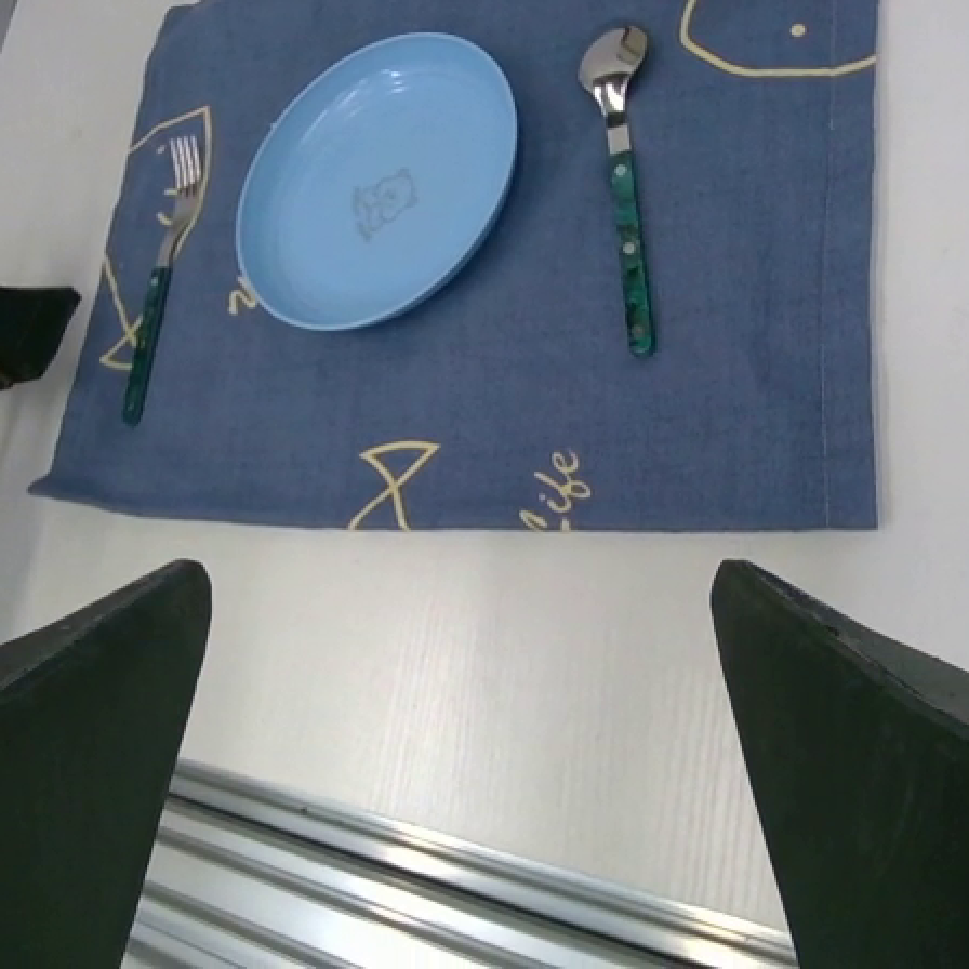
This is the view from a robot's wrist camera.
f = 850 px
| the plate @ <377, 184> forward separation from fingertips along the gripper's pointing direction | 391 mm |
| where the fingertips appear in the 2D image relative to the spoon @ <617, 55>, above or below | below |
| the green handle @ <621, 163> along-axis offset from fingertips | 324 mm |
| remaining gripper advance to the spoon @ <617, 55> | 386 mm |
